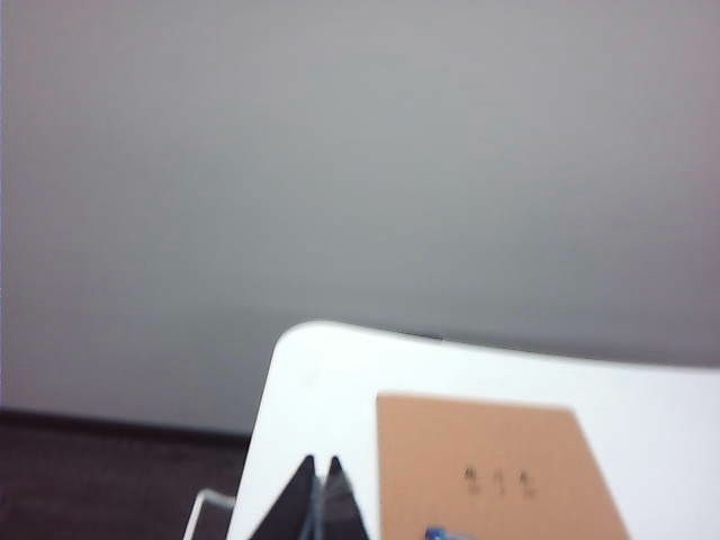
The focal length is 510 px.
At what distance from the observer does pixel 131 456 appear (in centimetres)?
121.3

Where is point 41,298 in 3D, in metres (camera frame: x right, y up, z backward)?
(-0.642, -0.053, -1.002)

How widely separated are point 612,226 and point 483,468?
1.887 ft

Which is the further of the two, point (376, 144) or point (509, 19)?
point (376, 144)

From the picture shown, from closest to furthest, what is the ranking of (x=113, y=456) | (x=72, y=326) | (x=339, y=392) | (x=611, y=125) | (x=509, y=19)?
(x=339, y=392)
(x=509, y=19)
(x=611, y=125)
(x=72, y=326)
(x=113, y=456)

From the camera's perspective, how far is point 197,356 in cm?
107.0

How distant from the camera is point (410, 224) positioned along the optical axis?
86.0cm

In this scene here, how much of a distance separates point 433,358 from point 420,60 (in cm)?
42.5

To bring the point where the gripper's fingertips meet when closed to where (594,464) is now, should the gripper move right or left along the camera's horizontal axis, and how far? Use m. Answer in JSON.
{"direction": "right", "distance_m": 0.196}

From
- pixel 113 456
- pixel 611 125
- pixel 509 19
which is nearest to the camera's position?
pixel 509 19

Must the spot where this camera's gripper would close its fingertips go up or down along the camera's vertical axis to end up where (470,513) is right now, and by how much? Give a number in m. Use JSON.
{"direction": "down", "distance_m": 0.139}

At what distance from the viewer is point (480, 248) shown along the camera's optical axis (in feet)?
2.877

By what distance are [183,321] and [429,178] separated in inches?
22.17

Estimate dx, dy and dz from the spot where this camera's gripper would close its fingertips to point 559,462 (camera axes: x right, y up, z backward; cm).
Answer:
(16.5, -12.0, -32.7)

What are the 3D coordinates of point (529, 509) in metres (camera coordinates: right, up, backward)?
(0.119, -0.177, -0.382)

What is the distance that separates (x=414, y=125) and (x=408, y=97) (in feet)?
0.138

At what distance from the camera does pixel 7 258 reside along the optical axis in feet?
3.107

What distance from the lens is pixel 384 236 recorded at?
87.6 cm

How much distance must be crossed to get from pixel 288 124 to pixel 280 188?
4.29 inches

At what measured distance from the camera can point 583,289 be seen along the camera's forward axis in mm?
910

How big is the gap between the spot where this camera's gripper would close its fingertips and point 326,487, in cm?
0.5

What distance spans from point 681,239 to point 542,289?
9.07 inches

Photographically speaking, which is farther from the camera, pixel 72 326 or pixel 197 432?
pixel 197 432

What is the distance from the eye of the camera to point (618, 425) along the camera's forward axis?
18.46 inches

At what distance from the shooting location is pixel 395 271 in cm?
91.6

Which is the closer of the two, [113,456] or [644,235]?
[644,235]

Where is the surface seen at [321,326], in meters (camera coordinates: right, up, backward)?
(-0.052, -0.059, -0.545)
